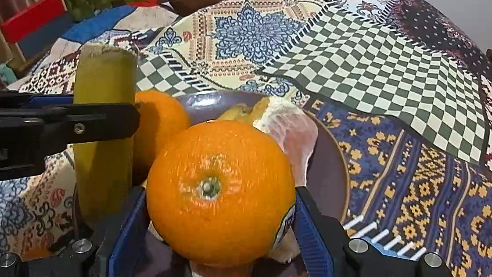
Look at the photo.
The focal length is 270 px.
**Question:** Would the smaller orange seen at (163,116) need a longer hook than the large round orange seen at (221,189) to pull it in to the camera?
**Answer:** yes

**Question:** Would the large round orange seen at (221,189) take up more of the picture if it were relocated to the smaller orange seen at (163,116)'s position?
**Answer:** no

